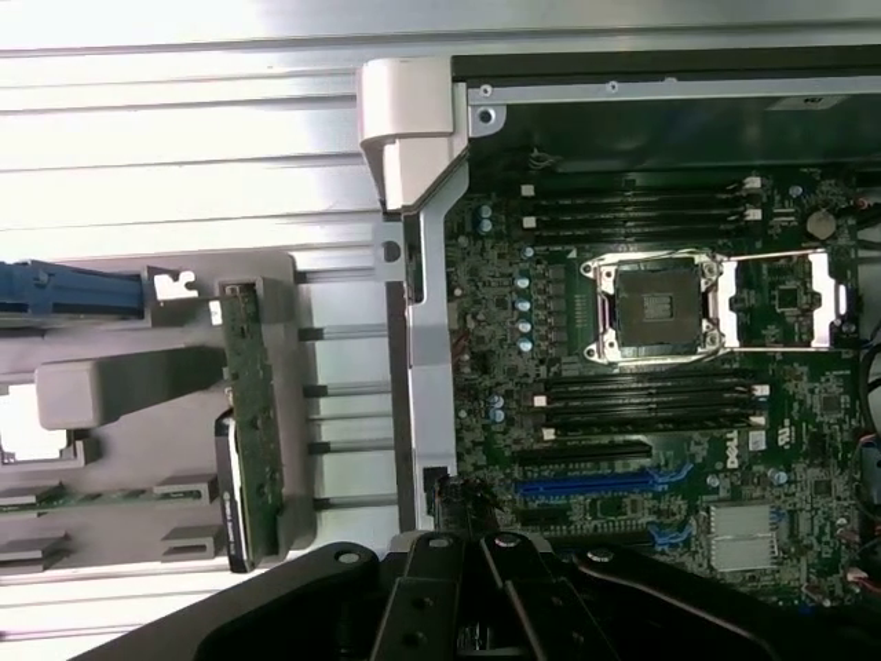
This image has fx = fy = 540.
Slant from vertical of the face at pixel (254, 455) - 3°
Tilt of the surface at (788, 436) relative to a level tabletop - 1°
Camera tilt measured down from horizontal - 88°
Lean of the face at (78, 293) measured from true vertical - 2°
